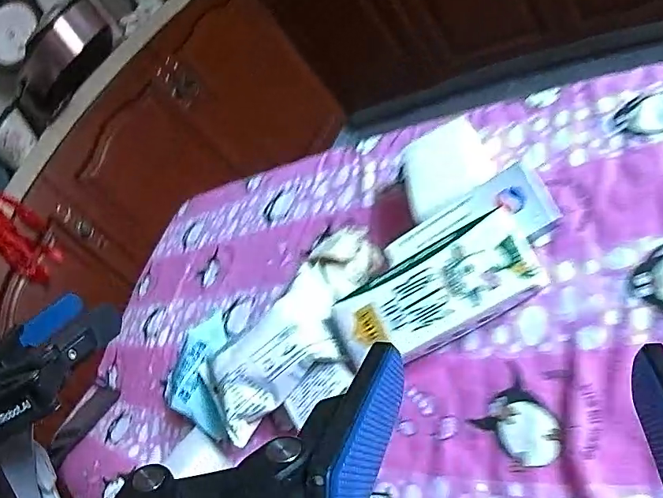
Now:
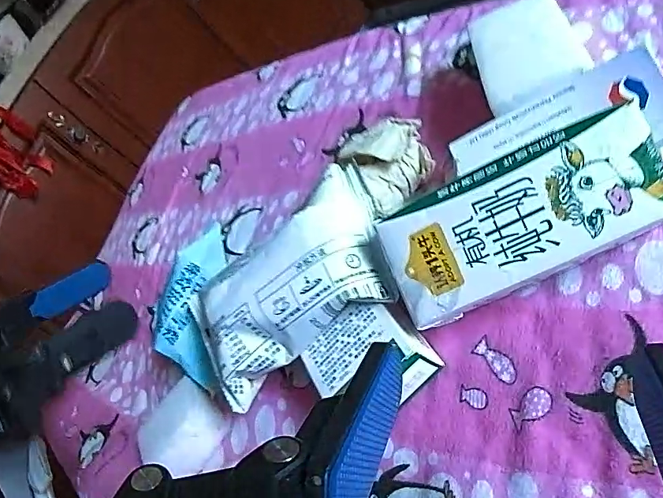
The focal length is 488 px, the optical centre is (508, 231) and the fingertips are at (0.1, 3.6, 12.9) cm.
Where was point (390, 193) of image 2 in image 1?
[345, 283]
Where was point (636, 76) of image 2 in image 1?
[517, 185]
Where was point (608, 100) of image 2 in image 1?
[492, 206]
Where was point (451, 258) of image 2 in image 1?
[381, 327]
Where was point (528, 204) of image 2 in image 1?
[430, 286]
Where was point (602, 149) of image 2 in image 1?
[479, 244]
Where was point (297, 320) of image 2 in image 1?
[280, 374]
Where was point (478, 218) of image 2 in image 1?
[398, 298]
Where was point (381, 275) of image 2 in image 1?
[338, 341]
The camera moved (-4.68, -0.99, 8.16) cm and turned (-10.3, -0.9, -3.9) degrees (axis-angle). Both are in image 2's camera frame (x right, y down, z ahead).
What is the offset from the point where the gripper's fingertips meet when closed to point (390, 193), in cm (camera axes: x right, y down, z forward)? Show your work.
Match in image 1: (345, 283)
Lens distortion: too large to triangulate
Estimated depth ~ 24.8 cm
Right of the camera = (x - centre x) * depth / focal length = (390 - 508) * 24.8 / 488 = -6.0 cm
Down from the camera = (y - centre y) * depth / focal length = (193 - 231) * 24.8 / 488 = -1.9 cm
From the fingertips = (right, down, depth) - fingertips = (-6.0, -1.9, 24.8) - (0.1, 3.6, 12.9) = (-6.1, -5.5, 11.9) cm
Between the fingers? no
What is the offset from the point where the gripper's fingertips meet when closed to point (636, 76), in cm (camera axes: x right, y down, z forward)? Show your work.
Match in image 1: (517, 185)
Lens distortion: too large to triangulate
Estimated depth ~ 21.5 cm
Right of the camera ~ 6.0 cm
Down from the camera ~ -7.3 cm
From the fingertips = (right, down, depth) - fingertips = (6.0, -7.3, 21.5) - (0.1, 3.6, 12.9) = (5.9, -10.9, 8.6) cm
Between the fingers? no
